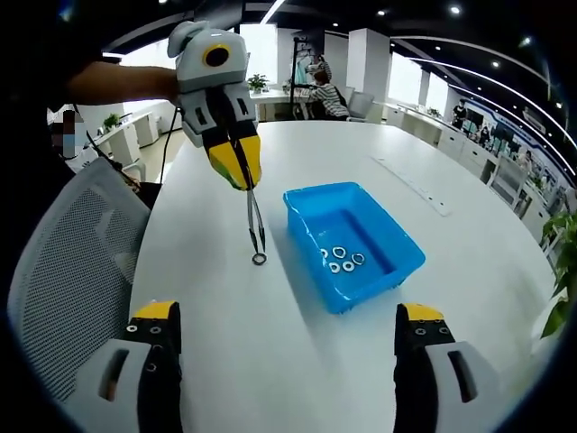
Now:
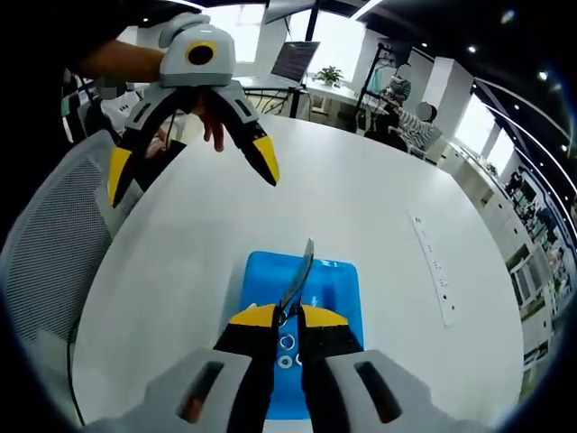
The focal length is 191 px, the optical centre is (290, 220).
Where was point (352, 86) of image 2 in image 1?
[278, 86]
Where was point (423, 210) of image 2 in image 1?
[382, 153]
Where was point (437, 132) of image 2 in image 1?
[369, 98]
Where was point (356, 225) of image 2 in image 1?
[338, 173]
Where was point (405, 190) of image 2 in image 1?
[361, 145]
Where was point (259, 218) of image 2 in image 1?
[266, 189]
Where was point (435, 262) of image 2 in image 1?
[409, 180]
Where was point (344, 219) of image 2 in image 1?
[328, 172]
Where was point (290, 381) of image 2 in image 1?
[361, 279]
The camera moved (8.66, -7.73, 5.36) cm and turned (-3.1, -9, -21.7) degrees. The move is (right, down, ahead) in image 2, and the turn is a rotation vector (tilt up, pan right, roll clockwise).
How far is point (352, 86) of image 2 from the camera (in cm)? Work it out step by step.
Same point in image 1: (278, 86)
Lens distortion: too large to triangulate
Depth: about 311.6 cm
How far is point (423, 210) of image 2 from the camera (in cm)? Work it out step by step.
Same point in image 1: (382, 153)
Lens distortion: too large to triangulate
Depth: about 42.4 cm
